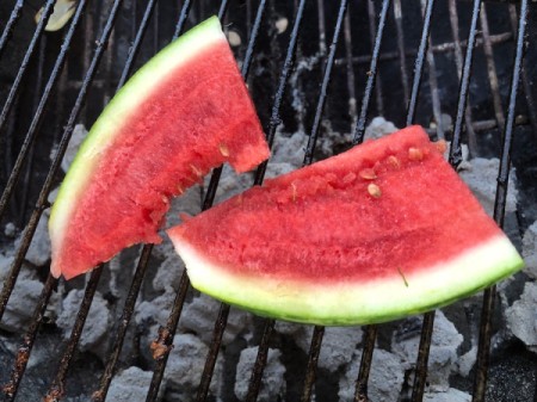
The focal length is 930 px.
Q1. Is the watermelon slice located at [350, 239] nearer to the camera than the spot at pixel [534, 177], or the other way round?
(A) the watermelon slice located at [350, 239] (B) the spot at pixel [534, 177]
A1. (A)

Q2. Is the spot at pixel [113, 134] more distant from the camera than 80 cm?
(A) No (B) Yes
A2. (A)

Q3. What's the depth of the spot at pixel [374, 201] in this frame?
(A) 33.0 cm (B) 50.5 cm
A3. (B)

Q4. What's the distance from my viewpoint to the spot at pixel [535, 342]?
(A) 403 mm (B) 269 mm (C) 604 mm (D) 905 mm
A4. (C)

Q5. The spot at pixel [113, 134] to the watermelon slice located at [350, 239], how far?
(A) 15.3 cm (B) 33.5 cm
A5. (A)

